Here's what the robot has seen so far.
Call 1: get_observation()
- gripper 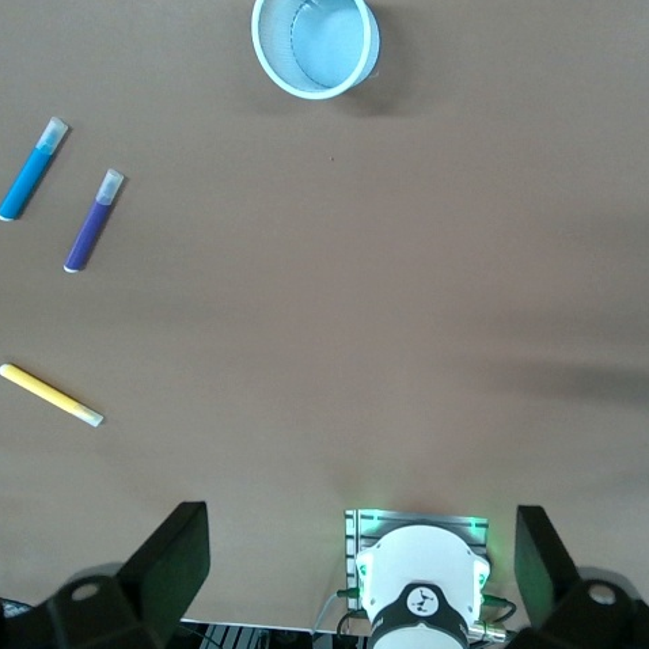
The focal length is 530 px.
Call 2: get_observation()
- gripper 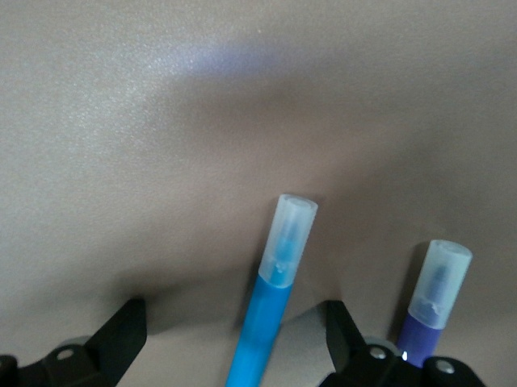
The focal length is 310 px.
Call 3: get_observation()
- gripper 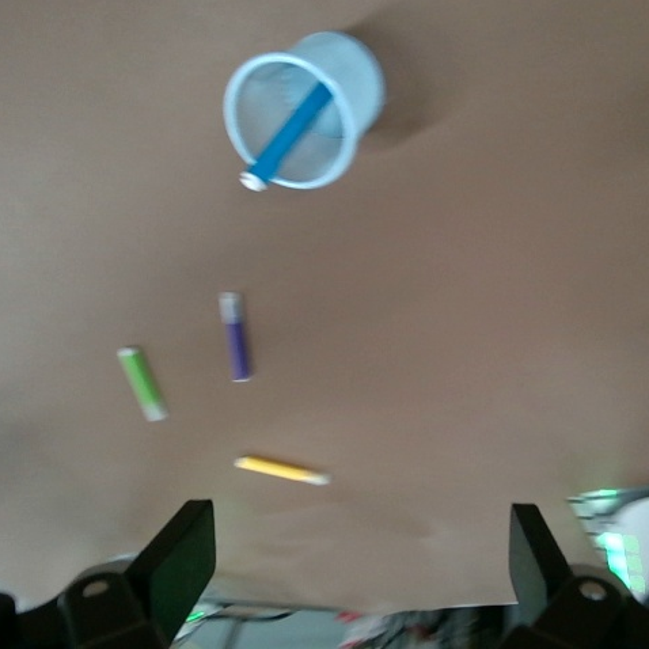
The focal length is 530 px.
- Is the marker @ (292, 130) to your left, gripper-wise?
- yes
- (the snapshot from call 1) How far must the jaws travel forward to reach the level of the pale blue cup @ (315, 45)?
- 0.346 metres more.
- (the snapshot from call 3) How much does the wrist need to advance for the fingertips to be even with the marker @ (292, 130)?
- 0.235 metres in the pointing direction.
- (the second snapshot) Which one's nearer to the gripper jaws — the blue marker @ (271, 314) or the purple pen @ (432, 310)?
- That would be the blue marker.
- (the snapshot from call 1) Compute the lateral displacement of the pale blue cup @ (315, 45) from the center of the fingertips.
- 0.065 metres to the left to line up with the pale blue cup @ (315, 45).
